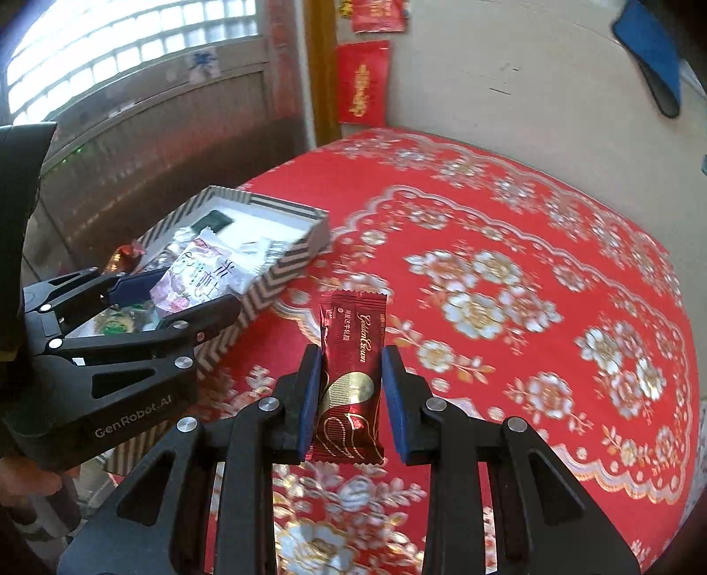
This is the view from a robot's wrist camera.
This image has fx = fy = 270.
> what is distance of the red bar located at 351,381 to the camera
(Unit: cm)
11.1 cm
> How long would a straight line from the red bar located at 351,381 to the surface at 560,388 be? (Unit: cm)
19.6 cm
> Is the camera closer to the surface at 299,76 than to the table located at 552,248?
No
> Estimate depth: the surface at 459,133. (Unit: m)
0.546 m
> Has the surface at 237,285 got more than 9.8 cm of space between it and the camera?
Yes
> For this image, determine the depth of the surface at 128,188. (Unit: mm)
400 mm
